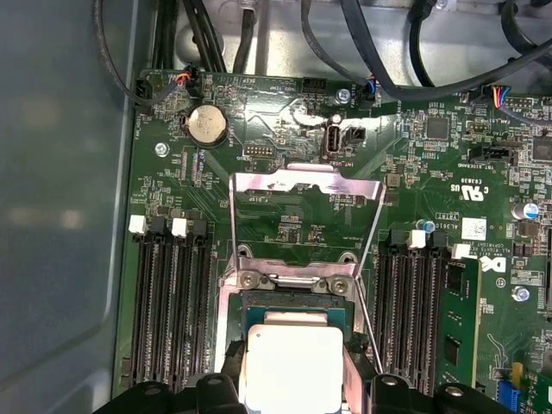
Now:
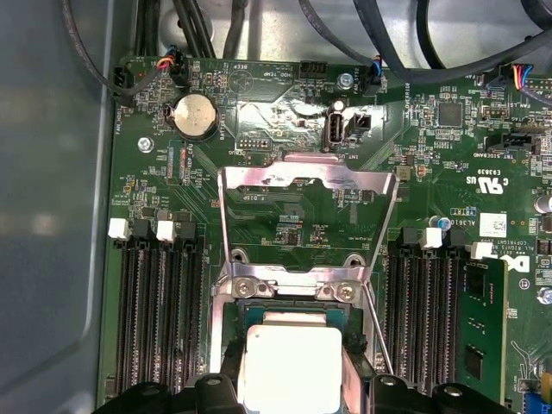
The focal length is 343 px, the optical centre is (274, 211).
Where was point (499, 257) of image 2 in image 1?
[479, 258]
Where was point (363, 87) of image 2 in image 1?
[359, 102]
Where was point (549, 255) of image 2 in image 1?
[524, 257]
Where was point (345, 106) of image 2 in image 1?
[342, 118]
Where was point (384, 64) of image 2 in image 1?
[377, 82]
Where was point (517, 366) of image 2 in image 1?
[492, 356]
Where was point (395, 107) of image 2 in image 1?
[388, 120]
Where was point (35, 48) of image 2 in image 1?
[74, 67]
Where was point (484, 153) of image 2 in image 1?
[467, 164]
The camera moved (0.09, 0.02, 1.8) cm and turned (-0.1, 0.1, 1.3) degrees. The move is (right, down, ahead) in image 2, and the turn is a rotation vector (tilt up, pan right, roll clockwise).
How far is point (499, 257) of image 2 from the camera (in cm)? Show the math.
In image 1: (479, 258)
Lens distortion: small
With the camera's turn undone = (479, 258) rotated by (0.1, -0.1, -1.3) degrees = (479, 253)
Disparity in x = 479 − 499 = -20 px
Pixels from centre = 479 − 274 = 205 px
Depth = (focal length × move right − pixels from centre × move ahead) ÷ disparity = (343 × 0.09 − 205 × 1.8) ÷ (-20) = (30.87 − 369) ÷ (-20) = -338.13 ÷ (-20) = 16.9 cm
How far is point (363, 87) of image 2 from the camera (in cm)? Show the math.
In image 1: (359, 102)
Lens distortion: small
With the camera's turn undone = (359, 102) rotated by (0.1, -0.1, -1.3) degrees = (356, 99)
Disparity in y = 99 − 87 = 12 px
Pixels from centre = 99 − 211 = -112 px
Depth = (focal length × move down − pixels from centre × move ahead) ÷ disparity = (343 × 0.02 − (-112) × 1.8) ÷ 12 = (6.86 − (-201.6)) ÷ 12 = 208.46 ÷ 12 = 17.4 cm
